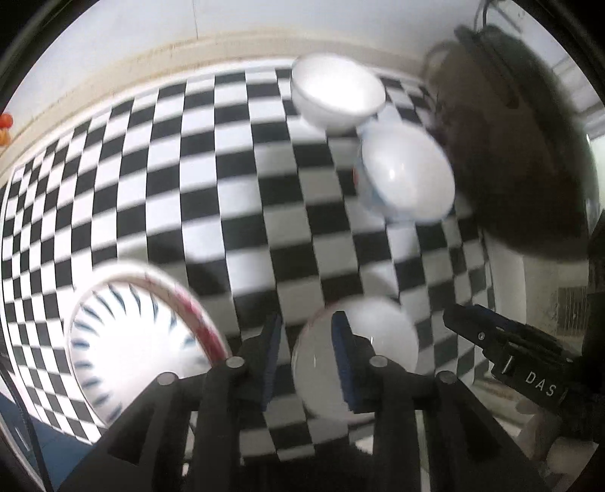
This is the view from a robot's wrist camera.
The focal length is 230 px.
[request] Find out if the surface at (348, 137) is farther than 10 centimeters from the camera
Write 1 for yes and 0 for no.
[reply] 1
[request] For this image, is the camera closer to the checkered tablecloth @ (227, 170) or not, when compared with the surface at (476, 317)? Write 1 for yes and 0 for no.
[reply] 0
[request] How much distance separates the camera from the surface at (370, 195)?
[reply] Approximately 21.0 centimeters.
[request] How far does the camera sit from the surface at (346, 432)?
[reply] Approximately 21.7 centimeters.
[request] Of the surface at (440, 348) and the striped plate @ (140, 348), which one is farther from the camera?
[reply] The surface at (440, 348).
